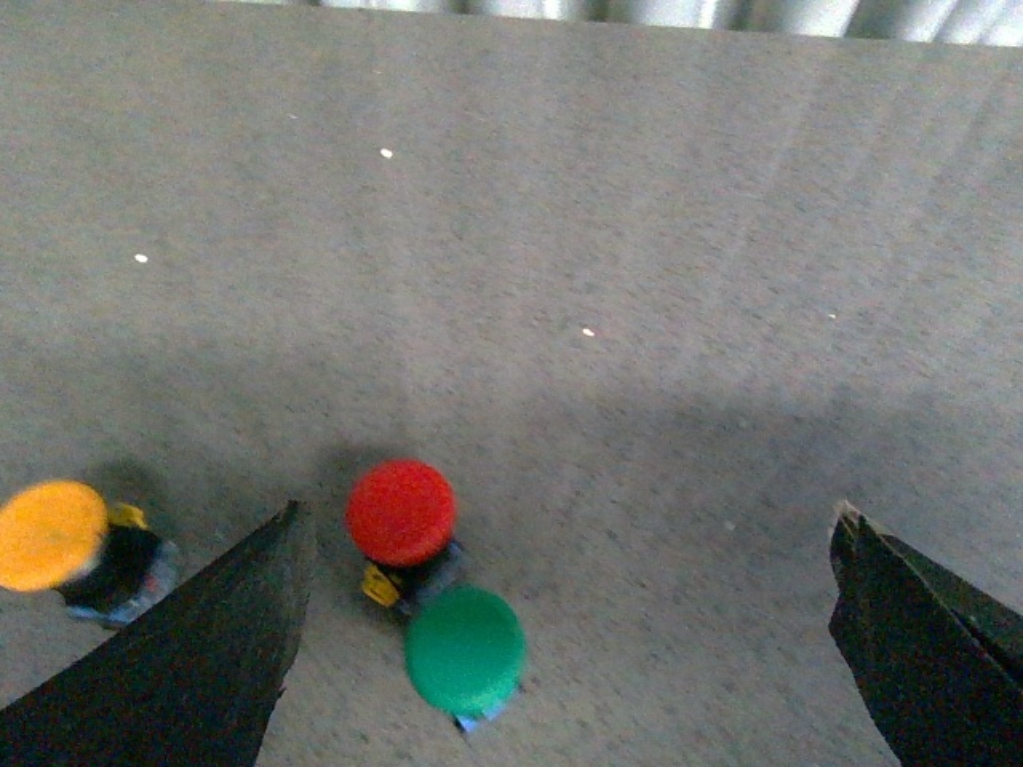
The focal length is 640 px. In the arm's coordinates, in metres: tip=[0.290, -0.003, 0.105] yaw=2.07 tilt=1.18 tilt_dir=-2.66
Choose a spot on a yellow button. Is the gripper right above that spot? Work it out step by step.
Yellow button: pixel (56, 544)
Where the gripper would land: (513, 693)
Error right in the image ~ -0.151 m
Error up in the image ~ 0.041 m
Image right, in the arm's axes = (cos(yaw), sin(yaw)) = (cos(2.07), sin(2.07)) = (-0.479, 0.878)
Image up, in the arm's axes = (-sin(yaw), cos(yaw)) = (-0.878, -0.479)
Move = error right * image right + error up * image up = -0.151 * (-0.479, 0.878) + 0.041 * (-0.878, -0.479) = (0.036, -0.152) m
Target = tip + move = (0.290, -0.003) + (0.036, -0.152) = (0.326, -0.155) m
Distance to move = sqrt(0.036**2 + (-0.152)**2) = 0.156 m
Lined up (within 0.02 m)? 0.156 >= 0.02, so no
